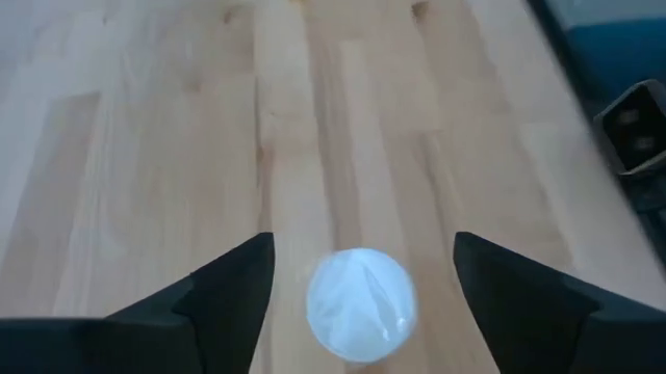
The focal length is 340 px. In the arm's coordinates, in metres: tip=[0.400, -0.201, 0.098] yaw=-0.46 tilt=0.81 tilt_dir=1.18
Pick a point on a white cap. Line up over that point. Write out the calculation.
White cap: at (361, 300)
Going straight down, the gripper lands at: (367, 273)
Gap right in the picture ≈ -0.004 m
Gap up in the picture ≈ -0.011 m
Picture right, in the arm's axes = (cos(yaw), sin(yaw)) = (cos(-0.46), sin(-0.46)) = (0.896, -0.444)
Picture up, in the arm's axes = (-sin(yaw), cos(yaw)) = (0.444, 0.896)
Move = gap right · picture right + gap up · picture up = -0.004 · (0.896, -0.444) + (-0.011) · (0.444, 0.896) = (-0.008, -0.008) m
Goal = tip + move = (0.400, -0.201) + (-0.008, -0.008) = (0.392, -0.209) m
Distance to move = √((-0.008)² + (-0.008)²) = 0.011 m
Lined up to begin with (within 0.02 m)? 0.011 < 0.02, so yes
